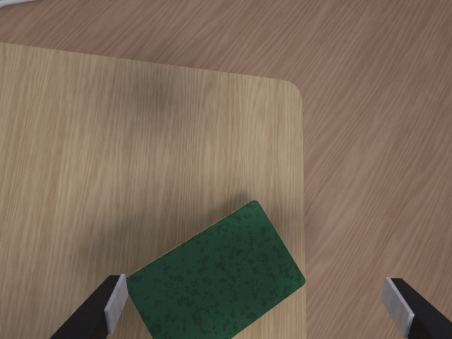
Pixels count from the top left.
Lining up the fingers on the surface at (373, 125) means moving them 12.0 cm right and 2.2 cm up.
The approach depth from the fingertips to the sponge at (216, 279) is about 5.6 cm.
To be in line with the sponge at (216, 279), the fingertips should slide 1.8 cm left.
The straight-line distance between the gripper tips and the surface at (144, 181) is 13.6 cm.
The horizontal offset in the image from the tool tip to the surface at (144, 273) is 6.2 cm left.
